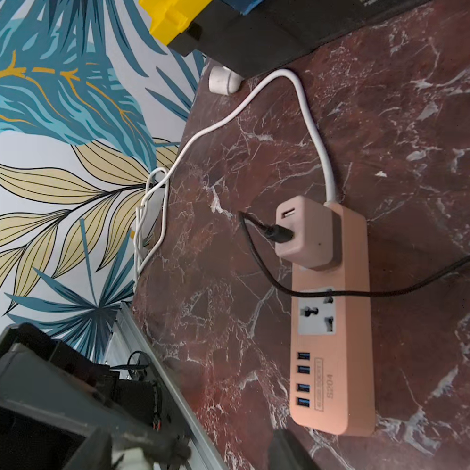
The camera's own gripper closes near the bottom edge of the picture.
- What left/right and up/down correction puts the plug at (312, 222) dead ahead of the jaws? (Unit: centimeters)
- About 8.4 cm right and 1.3 cm up.
- Camera view: the power strip left or right of the gripper?
- Should be right.
- How far from the camera would you say the power strip is? (Unit: centimeters)
- Looks like 22.5 cm.
